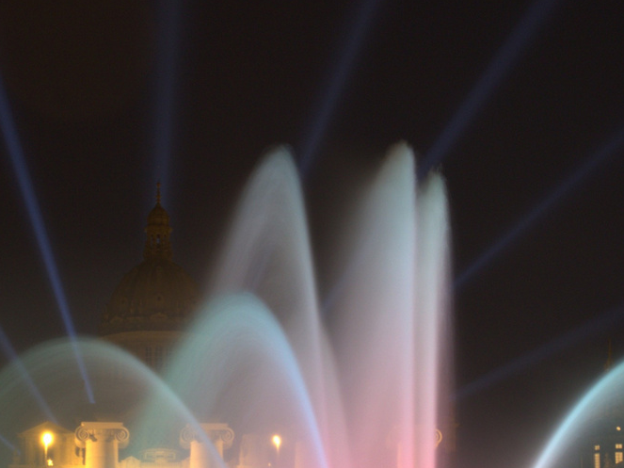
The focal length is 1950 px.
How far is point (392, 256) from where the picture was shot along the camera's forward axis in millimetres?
47991

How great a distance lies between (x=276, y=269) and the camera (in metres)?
55.9

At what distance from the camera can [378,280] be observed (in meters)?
48.2

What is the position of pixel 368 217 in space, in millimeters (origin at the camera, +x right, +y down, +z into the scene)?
(1415, -418, 48744)

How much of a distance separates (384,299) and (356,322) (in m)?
1.51

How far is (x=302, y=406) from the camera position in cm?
5731

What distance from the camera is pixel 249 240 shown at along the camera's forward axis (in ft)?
194

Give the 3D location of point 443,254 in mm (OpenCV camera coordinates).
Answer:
(3242, 513, 47890)

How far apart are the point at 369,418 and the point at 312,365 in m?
3.75

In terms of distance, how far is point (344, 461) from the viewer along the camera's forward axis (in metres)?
51.6

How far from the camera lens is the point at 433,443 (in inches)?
1865

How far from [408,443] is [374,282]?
4241 mm

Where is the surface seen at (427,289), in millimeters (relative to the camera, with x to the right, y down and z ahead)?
(2836, 1363, 47648)

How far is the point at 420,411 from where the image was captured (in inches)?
1836

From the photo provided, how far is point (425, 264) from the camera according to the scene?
4792cm
